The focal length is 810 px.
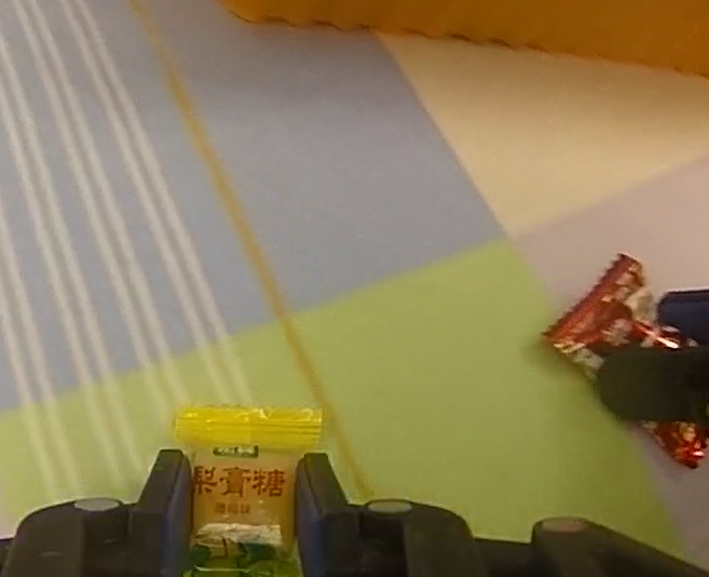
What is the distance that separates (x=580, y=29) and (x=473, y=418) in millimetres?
141

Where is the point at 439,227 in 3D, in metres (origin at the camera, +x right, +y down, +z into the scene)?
(0.024, -0.017, 0.224)

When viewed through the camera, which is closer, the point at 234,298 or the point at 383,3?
the point at 234,298

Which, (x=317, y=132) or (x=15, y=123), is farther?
(x=317, y=132)

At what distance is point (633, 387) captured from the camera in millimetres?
191

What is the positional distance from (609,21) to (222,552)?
0.669ft

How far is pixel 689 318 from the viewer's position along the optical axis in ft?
0.652

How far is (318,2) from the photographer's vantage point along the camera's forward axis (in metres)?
0.237

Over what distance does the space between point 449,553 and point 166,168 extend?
152mm

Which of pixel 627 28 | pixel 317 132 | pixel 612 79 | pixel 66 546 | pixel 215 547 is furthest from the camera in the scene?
pixel 612 79

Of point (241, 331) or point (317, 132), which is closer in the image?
point (241, 331)

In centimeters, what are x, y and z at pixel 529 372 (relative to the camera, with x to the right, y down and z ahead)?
(4.6, 2.2, 20.7)

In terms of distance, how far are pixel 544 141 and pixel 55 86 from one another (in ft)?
0.499

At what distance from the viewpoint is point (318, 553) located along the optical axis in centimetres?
10.5

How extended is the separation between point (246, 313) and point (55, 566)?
0.119m

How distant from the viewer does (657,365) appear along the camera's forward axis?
183mm

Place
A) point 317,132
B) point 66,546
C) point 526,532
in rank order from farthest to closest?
point 317,132 > point 526,532 > point 66,546

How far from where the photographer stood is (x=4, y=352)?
0.178 m

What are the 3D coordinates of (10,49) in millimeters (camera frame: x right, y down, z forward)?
(-105, -74, 224)

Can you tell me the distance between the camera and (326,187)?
223 mm

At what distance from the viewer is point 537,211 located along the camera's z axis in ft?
0.772

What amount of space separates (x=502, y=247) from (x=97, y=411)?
0.118m

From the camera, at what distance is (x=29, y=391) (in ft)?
0.573
